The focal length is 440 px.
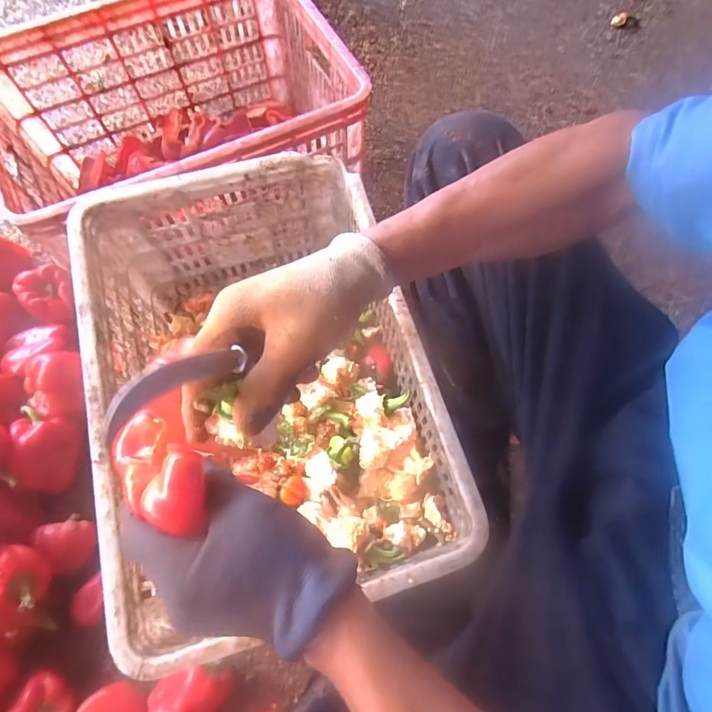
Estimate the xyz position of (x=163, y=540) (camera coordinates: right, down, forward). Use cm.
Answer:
(-11.2, 10.8, 25.4)

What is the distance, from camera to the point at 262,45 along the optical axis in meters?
0.76

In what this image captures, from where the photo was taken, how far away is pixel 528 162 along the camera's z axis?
1.029 ft

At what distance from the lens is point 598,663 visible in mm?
327

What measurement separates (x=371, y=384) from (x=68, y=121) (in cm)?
66.7

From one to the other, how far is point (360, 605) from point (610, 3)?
1.01m

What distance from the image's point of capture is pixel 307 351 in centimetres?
27.0

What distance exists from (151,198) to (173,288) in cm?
18.4

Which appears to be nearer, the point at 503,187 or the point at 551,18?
the point at 503,187

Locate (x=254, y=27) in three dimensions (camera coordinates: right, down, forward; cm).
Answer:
(-16.6, -53.6, 72.5)

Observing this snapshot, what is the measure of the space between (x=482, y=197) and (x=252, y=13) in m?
0.63

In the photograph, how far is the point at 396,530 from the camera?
479 mm

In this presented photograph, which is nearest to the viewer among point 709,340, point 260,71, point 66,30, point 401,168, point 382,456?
point 709,340

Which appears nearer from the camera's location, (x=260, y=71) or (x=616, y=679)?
(x=616, y=679)

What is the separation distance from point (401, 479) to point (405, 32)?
89.5cm

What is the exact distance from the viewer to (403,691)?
23.5 cm

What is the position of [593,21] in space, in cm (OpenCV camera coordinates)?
(43.8, -61.6, 80.9)

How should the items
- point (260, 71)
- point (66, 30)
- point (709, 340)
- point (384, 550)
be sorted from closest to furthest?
point (709, 340) < point (384, 550) < point (66, 30) < point (260, 71)

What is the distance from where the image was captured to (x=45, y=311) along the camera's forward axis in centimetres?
70.6

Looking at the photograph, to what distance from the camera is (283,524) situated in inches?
10.61

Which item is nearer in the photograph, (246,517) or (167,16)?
(246,517)

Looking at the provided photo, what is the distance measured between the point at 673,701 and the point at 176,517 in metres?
0.36

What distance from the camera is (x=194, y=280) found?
716 millimetres
